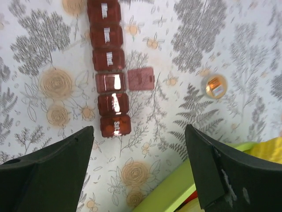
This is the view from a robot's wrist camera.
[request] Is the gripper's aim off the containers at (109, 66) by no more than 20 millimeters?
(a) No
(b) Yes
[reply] a
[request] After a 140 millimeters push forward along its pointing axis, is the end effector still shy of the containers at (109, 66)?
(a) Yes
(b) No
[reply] b
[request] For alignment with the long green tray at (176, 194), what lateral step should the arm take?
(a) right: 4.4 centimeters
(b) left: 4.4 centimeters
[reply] a
